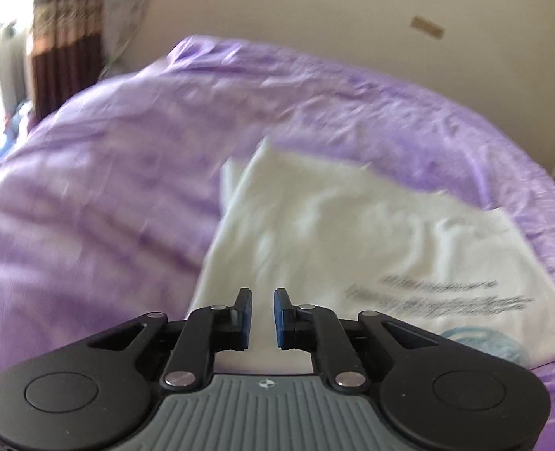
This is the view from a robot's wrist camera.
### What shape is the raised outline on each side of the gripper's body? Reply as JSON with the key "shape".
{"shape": "oval"}

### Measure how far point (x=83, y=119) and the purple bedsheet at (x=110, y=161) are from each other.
11.1cm

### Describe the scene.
A white piece of fabric, seemingly a garment with some faint grey printing, lies on a rumpled purple cover. A black two-fingered gripper reaches in from the bottom of the view. The background is blurry, with a plain pale wall and some brownish fabric at the top left.

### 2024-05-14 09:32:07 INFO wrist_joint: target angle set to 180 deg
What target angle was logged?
The logged target angle was 180 degrees.

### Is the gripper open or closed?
The gripper is open, with a gap between its two fingers.

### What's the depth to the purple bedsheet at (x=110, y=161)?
25.2cm

